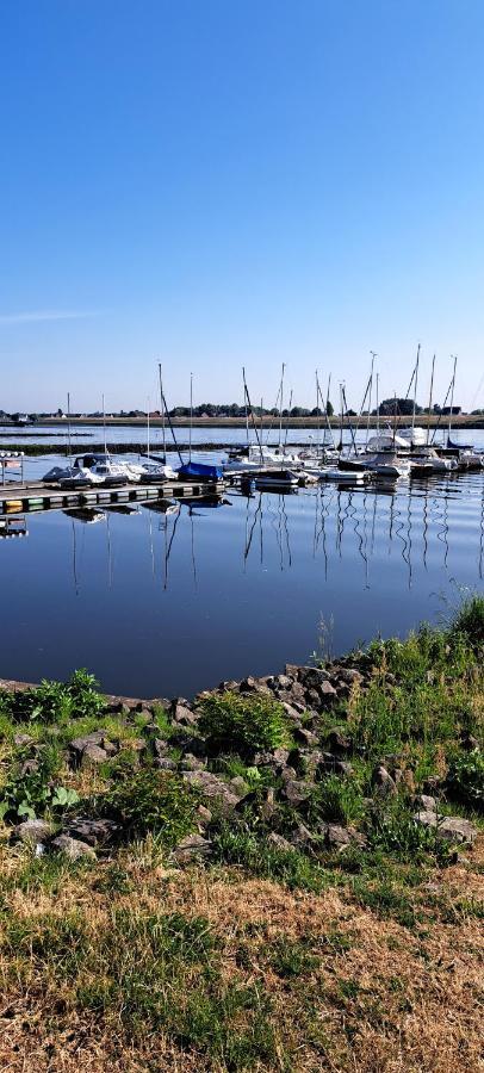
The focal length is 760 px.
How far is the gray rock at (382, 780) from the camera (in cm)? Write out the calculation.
Edge pixels: (382, 765), (382, 796)
Physical size ≈ 32.5 cm
Size in pixels = 796 - 765 = 31 px
Depth = focal length · physical size / size in pixels = 760 · 32.5 / 31 = 796.8 cm
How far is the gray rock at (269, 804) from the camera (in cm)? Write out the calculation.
Edge pixels: (267, 788), (269, 820)
Physical size ≈ 29.5 cm
Size in pixels = √((269 - 267)² + (820 - 788)²) = 32 px
Depth = focal length · physical size / size in pixels = 760 · 29.5 / 32 = 700.6 cm
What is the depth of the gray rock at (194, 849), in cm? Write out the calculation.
Edge pixels: (172, 853), (211, 845)
Physical size ≈ 33.4 cm
Size in pixels = √((211 - 172)² + (853 - 845)²) = 40 px
Depth = focal length · physical size / size in pixels = 760 · 33.4 / 40 = 634.6 cm
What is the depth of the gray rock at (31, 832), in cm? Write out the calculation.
Edge pixels: (15, 832), (52, 832)
Physical size ≈ 31.9 cm
Size in pixels = 52 - 15 = 37 px
Depth = focal length · physical size / size in pixels = 760 · 31.9 / 37 = 655.2 cm
